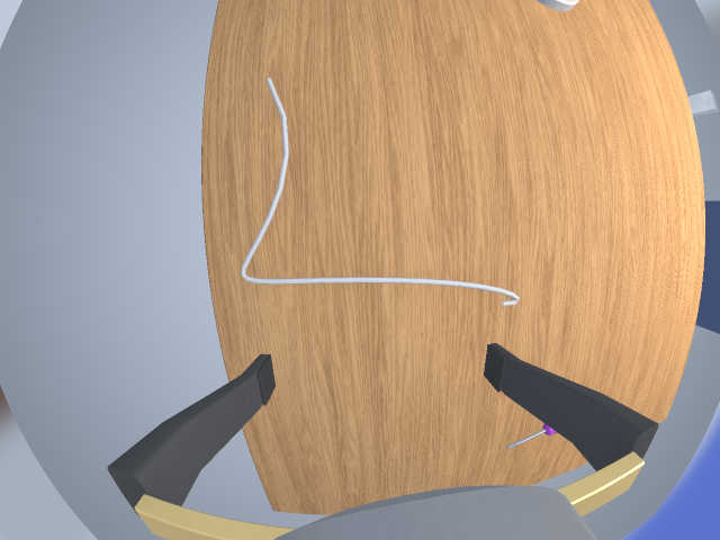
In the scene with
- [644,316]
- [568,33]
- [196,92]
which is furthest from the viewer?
[196,92]

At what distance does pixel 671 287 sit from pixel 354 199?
0.439m

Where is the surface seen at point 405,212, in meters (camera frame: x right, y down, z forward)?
(0.036, -0.046, 0.226)

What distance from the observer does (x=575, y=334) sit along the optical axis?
24.2 cm

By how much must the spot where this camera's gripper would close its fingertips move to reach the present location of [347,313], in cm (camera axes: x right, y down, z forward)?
(-2.1, -0.8, 11.6)

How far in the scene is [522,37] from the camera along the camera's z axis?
19.7 centimetres

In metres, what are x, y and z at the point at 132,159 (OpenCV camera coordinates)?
(-1.059, -0.515, 0.993)

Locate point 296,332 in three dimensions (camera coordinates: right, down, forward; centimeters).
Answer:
(-5.4, 5.3, 24.2)

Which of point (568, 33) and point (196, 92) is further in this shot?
point (196, 92)

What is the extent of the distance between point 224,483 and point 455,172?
1894 mm

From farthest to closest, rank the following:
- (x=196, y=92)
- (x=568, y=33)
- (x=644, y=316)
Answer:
1. (x=196, y=92)
2. (x=644, y=316)
3. (x=568, y=33)

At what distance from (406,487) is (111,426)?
6.897 ft

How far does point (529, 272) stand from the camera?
0.764ft

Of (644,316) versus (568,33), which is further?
(644,316)

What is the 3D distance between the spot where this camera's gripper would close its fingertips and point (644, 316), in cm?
36.9

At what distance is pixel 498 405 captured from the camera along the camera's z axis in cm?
25.3

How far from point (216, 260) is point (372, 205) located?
142 mm

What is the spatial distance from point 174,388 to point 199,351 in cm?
30.8

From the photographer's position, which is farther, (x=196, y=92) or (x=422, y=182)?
(x=196, y=92)

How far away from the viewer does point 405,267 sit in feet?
0.764

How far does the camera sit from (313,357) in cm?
24.5

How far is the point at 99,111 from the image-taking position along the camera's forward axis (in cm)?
94.6

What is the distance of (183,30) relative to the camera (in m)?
0.895

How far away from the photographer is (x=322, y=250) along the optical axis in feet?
0.758

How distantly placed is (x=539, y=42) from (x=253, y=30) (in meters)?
0.290

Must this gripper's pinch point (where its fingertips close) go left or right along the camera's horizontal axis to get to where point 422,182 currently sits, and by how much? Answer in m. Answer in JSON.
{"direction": "right", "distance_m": 0.040}
